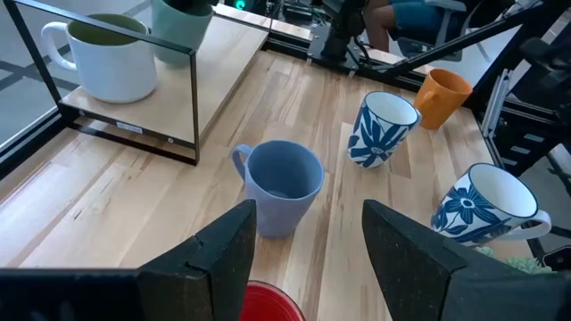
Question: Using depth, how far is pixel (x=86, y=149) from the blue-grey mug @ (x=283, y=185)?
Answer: 28.0cm

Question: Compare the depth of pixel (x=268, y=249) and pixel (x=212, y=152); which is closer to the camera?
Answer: pixel (x=268, y=249)

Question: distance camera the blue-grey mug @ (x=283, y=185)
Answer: 39.2cm

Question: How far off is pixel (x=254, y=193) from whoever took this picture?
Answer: 30.8cm

